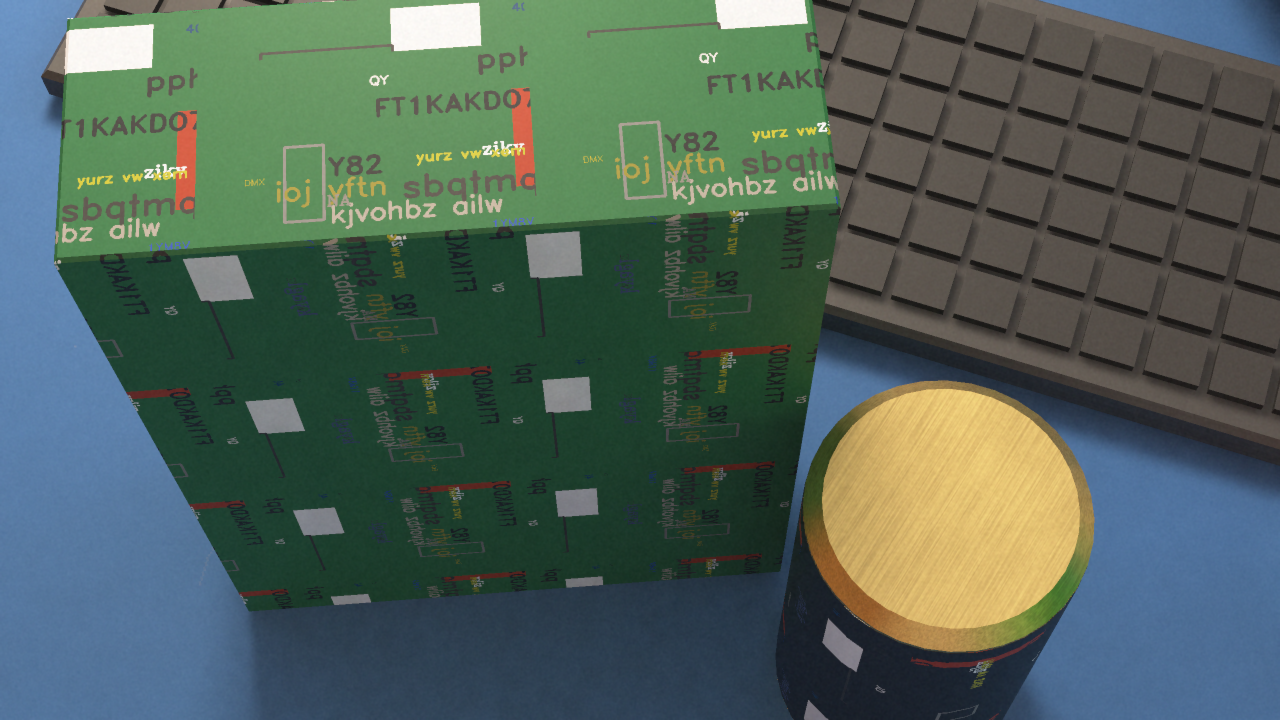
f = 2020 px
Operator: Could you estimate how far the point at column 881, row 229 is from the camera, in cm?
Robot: 60.6 cm
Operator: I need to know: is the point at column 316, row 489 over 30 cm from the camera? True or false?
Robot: true
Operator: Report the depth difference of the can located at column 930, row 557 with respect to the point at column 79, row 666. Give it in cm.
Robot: -11.7 cm
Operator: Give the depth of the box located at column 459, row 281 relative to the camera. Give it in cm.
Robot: 40.5 cm
